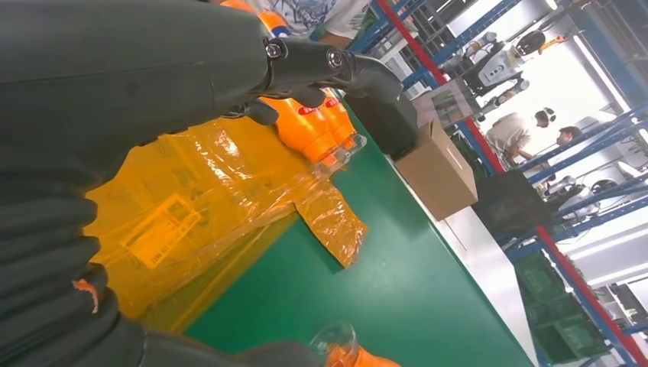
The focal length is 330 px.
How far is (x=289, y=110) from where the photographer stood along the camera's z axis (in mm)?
483

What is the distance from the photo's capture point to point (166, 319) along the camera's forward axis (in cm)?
25.2

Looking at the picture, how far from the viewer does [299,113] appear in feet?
1.587
